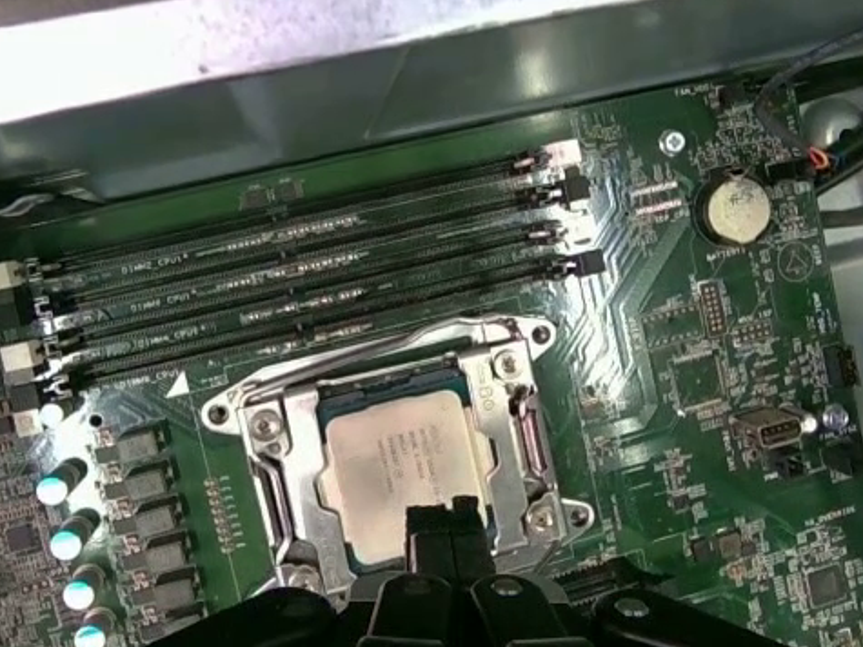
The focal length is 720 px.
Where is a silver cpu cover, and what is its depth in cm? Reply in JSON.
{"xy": [433, 426], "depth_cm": 19.9}
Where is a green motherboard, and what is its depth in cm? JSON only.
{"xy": [644, 222], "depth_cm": 21.5}
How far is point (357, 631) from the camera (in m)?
0.102
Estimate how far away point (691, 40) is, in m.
0.156
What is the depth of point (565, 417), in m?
0.212
